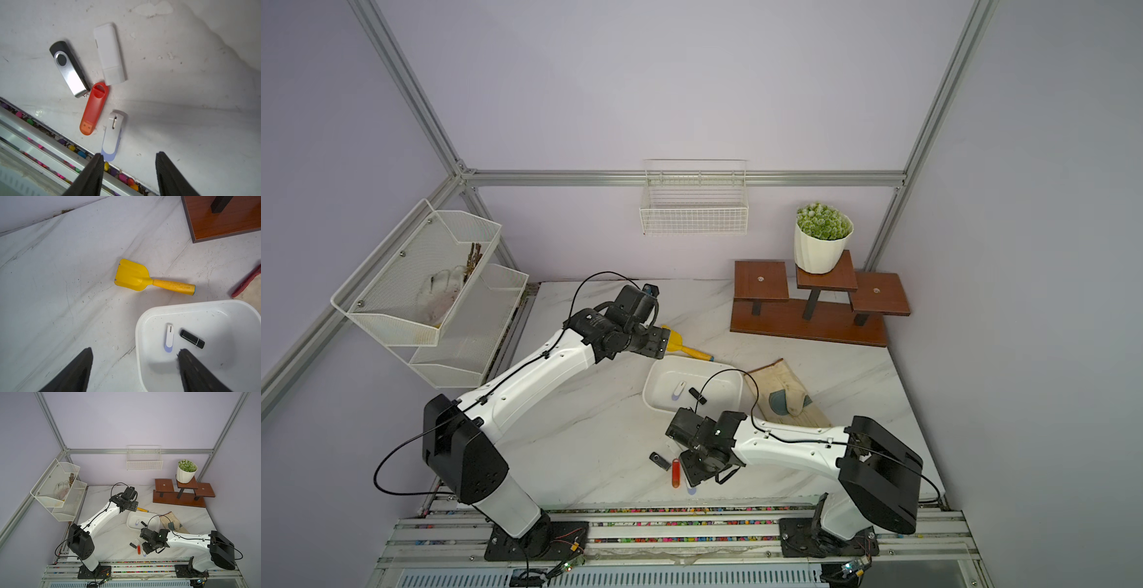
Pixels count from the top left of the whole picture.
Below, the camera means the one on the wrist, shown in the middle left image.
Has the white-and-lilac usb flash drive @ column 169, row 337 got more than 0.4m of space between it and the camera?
no
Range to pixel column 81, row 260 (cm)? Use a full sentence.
Along the camera's viewing axis, pixel column 81, row 260 is 33.6cm out.
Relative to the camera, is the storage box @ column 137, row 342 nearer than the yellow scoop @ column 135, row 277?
yes
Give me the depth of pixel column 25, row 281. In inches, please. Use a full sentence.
Pixel column 25, row 281 sits 13.7in from the camera.
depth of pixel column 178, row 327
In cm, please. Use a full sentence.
The z-distance from the camera to pixel column 178, row 327 is 27.0cm.
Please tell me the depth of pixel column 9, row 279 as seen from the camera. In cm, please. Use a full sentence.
From the lens, pixel column 9, row 279 is about 35.6cm away.
